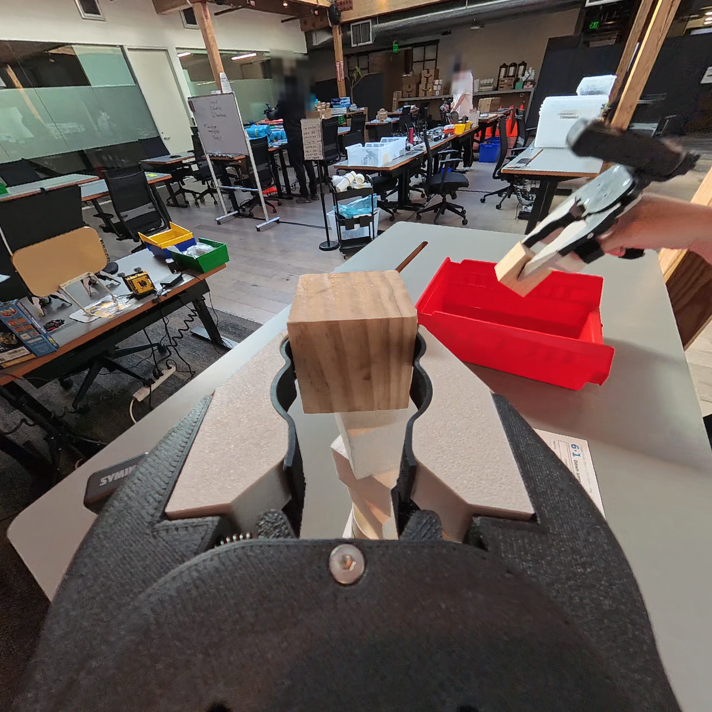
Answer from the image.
From where the camera is, is the surface at <207, 325> the more distant one compared to the surface at <5, 220>? Return a boolean. Answer: true
Range to the surface at <507, 353> (meters)? A rough figure will do. Answer: 0.5 m
Camera distance of the surface at <106, 382> (meters)? A rough figure will do. Answer: 2.1 m
Please report the distance between the lens and the surface at <404, 134>. I need it in meters. A rough figure will do. Answer: 4.5 m
What is the depth value of the surface at <114, 204> (meters)? A rough figure will do. Answer: 3.0 m
